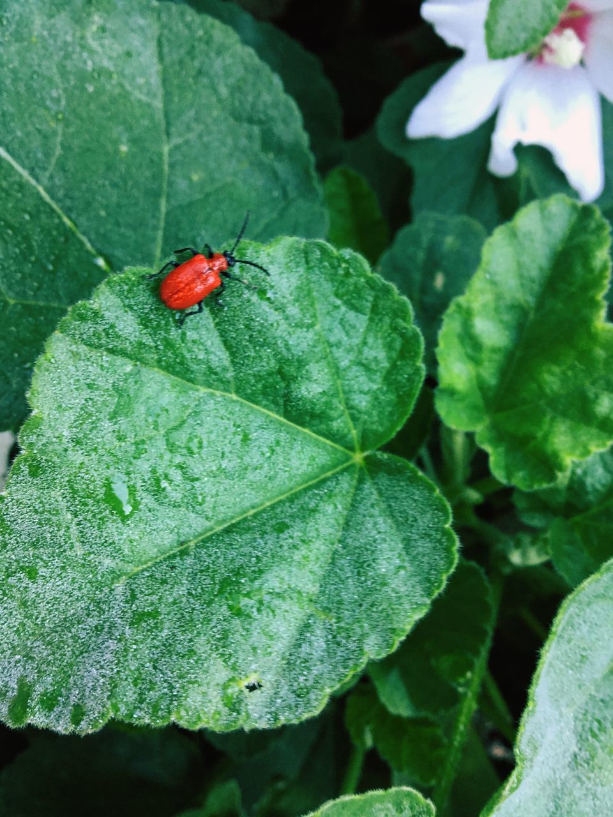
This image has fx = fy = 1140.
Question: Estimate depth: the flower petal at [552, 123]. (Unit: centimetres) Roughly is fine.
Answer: The depth is 12 cm.

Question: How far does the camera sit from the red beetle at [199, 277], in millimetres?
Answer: It's 101 mm away.

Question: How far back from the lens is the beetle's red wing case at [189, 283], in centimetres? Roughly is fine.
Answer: The beetle's red wing case at [189, 283] sits about 10 cm away.

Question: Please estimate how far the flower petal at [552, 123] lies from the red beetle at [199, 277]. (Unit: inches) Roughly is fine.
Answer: Roughly 2 in in a straight line.

